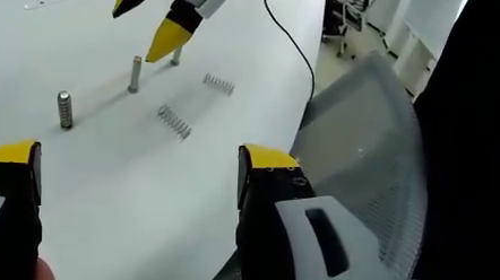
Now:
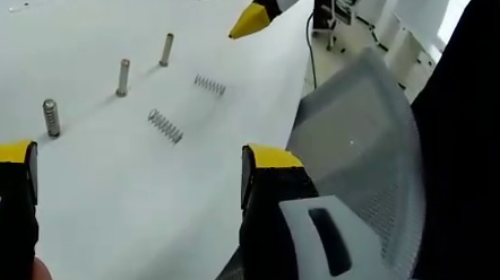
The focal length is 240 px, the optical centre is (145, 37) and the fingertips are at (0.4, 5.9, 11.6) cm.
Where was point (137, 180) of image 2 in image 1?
[144, 173]
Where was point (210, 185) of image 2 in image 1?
[213, 183]
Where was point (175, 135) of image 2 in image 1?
[183, 131]
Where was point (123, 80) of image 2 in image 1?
[135, 77]
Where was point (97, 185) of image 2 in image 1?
[106, 177]
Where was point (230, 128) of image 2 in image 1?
[236, 126]
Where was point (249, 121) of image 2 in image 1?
[255, 120]
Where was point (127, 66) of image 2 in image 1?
[139, 62]
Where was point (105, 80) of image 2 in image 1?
[117, 77]
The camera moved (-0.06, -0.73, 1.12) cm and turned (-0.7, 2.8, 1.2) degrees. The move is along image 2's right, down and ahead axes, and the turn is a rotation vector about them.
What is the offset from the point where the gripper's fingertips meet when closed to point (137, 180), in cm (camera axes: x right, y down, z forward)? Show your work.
Match in image 1: (144, 173)
Lens distortion: too large to triangulate
Depth by eye ≈ 22.6 cm
Right of the camera ≈ -0.8 cm
Down from the camera ≈ 15.4 cm
From the fingertips = (right, down, depth) − fingertips = (-0.8, 15.4, 22.6) − (0.4, 5.9, 11.6) = (-1.2, 9.5, 11.0) cm
Between the fingers? no
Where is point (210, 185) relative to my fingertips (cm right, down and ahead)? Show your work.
Match in image 1: (213, 183)
Lens distortion: too large to triangulate
Depth by eye ≈ 22.7 cm
Right of the camera ≈ 7.5 cm
Down from the camera ≈ 16.8 cm
From the fingertips = (right, down, depth) − fingertips = (7.5, 16.8, 22.7) − (0.4, 5.9, 11.6) = (7.1, 10.9, 11.1) cm
Between the fingers? no
